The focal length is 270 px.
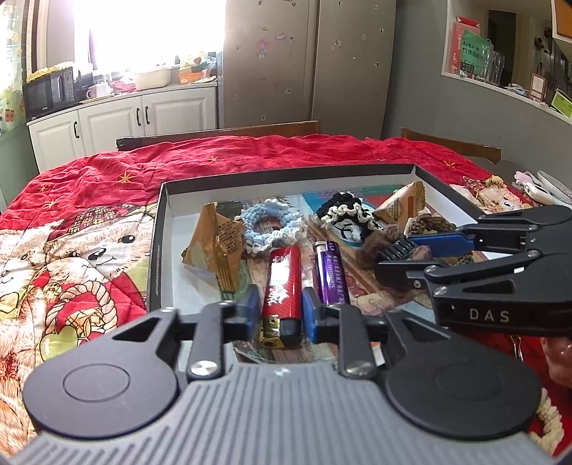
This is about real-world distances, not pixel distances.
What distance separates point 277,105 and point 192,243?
119.4 centimetres

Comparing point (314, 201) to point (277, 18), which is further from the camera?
point (277, 18)

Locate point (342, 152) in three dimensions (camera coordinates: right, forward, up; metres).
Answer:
(0.102, 0.442, 0.130)

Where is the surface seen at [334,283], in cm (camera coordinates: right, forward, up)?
(3.5, 17.7, -3.9)

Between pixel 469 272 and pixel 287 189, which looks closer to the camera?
pixel 469 272

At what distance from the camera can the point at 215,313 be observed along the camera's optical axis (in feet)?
0.308

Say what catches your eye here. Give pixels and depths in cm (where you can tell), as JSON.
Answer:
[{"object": "purple lighter", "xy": [331, 274], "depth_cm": 18.5}, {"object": "red quilt", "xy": [250, 154], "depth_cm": 40.8}, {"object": "tray", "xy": [163, 229], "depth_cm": 20.3}, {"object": "red lighter", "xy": [281, 284]}]

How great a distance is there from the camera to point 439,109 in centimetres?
106.1

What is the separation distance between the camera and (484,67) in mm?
771

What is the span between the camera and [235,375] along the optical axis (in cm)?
5.5

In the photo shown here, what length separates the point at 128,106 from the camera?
1275mm

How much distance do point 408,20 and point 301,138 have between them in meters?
1.311

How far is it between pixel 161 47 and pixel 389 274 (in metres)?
2.105

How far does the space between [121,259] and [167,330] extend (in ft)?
0.550

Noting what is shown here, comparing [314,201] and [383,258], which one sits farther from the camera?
[314,201]

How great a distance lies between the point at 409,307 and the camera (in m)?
0.175

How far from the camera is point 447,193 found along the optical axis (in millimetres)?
286

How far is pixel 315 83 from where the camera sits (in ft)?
3.895
